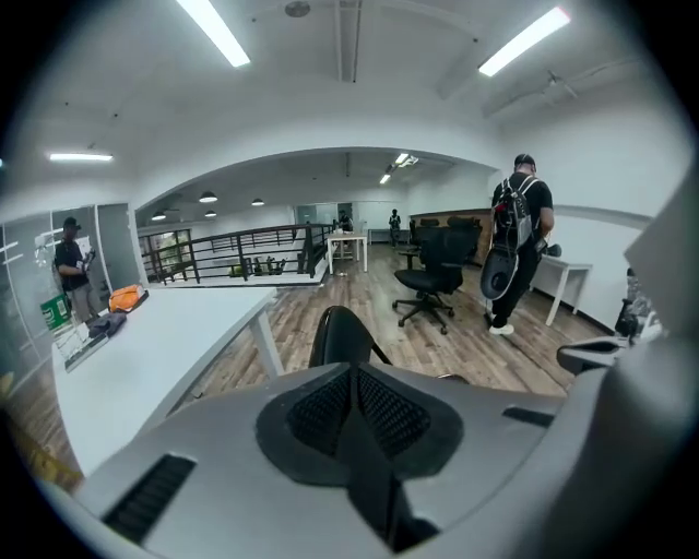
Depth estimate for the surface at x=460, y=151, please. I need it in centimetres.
I'd estimate 210.3 centimetres.
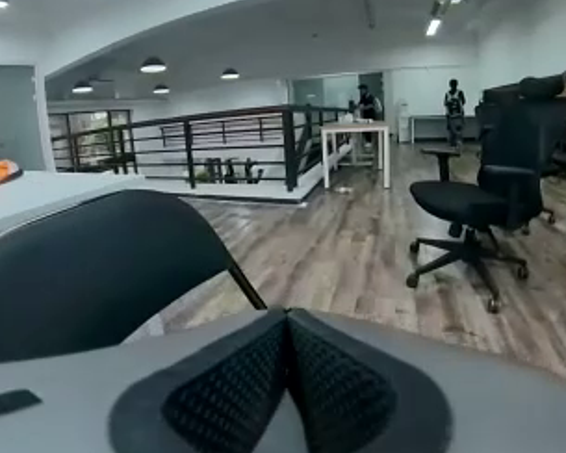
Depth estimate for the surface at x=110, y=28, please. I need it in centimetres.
I'd estimate 299.5 centimetres.
